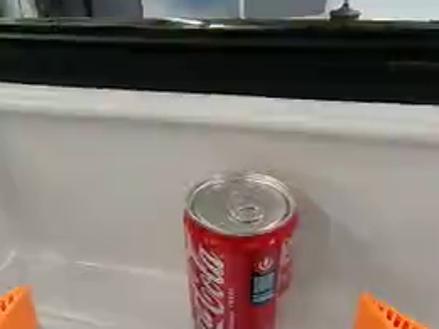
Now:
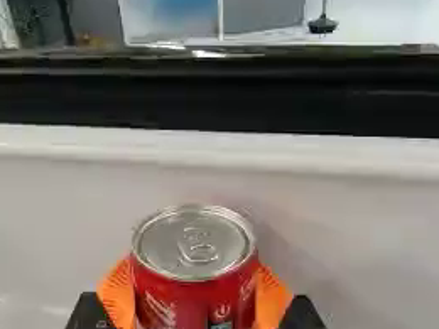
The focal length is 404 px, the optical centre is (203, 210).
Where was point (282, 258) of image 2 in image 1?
[313, 220]
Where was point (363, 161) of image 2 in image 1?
[396, 127]
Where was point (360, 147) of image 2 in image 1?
[394, 114]
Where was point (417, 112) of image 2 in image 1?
out of view
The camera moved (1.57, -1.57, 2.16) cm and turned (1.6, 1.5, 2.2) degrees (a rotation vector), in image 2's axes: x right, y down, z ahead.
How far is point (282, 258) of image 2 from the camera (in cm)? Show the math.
In image 1: (313, 220)
Lens distortion: small
Corrected for the turn = (313, 220) rotated by (-1.6, -1.5, -2.2) degrees = (302, 227)
Shift in y = 227 - 258 = -31 px
Pixels from centre = 227 - 210 = 17 px
Depth = (focal length * move down - pixels from centre * move ahead) / shift = (404 * (-1.57) - 17 * 2.16) / (-31) = (-634.28 - 36.72) / (-31) = -671 / (-31) = 21.6 cm
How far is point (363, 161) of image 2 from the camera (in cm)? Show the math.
In image 1: (396, 127)
Lens distortion: small
Corrected for the turn = (396, 127) rotated by (-1.6, -1.5, -2.2) degrees = (379, 133)
Shift in y = 133 - 161 = -28 px
Pixels from centre = 133 - 210 = -77 px
Depth = (focal length * move down - pixels from centre * move ahead) / shift = (404 * (-1.57) - (-77) * 2.16) / (-28) = (-634.28 - (-166.32)) / (-28) = -467.96 / (-28) = 16.7 cm
